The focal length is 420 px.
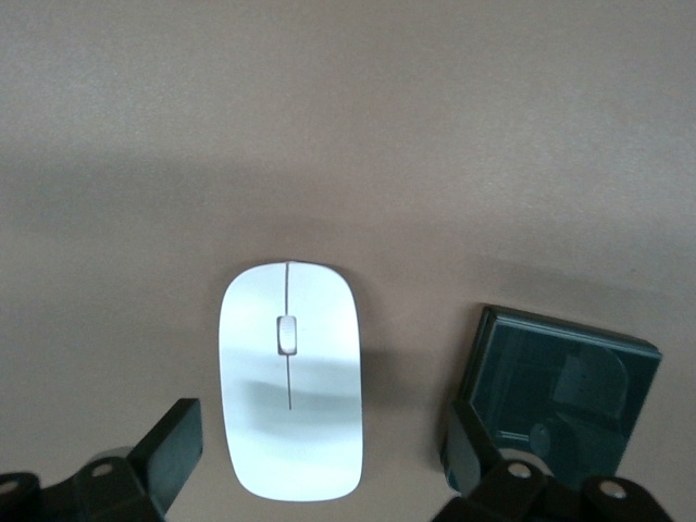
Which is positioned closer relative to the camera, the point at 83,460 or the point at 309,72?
the point at 309,72

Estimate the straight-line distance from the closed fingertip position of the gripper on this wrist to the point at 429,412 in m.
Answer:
0.052

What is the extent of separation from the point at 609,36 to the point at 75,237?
0.750 feet

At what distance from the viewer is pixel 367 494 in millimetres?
199

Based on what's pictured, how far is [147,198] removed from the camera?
175 mm

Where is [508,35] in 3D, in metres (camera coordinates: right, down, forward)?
(0.060, -0.087, 0.158)

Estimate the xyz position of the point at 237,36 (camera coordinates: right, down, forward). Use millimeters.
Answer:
(-44, -88, 161)

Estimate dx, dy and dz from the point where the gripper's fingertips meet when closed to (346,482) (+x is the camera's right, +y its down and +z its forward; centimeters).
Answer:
(0.8, 2.7, 0.9)

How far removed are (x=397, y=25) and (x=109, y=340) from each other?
0.180m

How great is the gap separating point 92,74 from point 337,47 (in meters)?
0.098

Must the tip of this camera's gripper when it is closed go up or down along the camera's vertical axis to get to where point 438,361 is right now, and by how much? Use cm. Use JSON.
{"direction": "up", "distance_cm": 2.0}

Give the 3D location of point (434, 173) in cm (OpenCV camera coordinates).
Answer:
(3.3, -3.7, 16.9)

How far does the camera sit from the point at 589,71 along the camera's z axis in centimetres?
16.0

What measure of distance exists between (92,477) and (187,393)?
0.092 metres

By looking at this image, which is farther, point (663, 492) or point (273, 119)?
point (663, 492)

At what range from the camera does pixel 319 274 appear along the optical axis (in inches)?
6.41

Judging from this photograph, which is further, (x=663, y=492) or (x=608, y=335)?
(x=663, y=492)

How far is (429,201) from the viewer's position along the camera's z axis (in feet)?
0.562

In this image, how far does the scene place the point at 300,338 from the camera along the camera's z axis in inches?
6.22

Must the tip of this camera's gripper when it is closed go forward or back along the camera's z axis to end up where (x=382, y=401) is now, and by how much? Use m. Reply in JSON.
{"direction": "forward", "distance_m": 0.025}

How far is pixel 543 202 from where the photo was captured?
0.170 m

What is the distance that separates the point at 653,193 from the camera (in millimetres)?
168

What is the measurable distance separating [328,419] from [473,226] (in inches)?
3.79

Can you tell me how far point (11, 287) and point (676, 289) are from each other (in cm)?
28.7

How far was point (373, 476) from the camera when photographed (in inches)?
7.74
